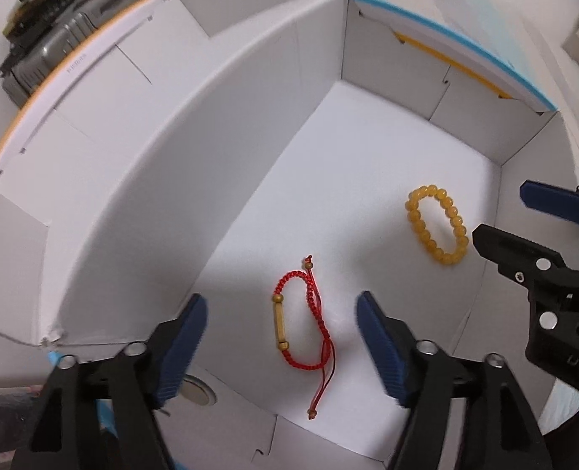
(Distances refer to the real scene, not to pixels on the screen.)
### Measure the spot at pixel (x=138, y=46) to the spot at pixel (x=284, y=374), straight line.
399mm

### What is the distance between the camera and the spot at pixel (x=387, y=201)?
216mm

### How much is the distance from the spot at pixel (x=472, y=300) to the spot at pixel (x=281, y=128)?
229mm

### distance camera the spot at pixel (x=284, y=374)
178mm

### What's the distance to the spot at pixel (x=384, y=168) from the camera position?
226mm

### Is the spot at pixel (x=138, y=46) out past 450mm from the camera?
no

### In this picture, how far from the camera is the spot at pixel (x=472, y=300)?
187mm

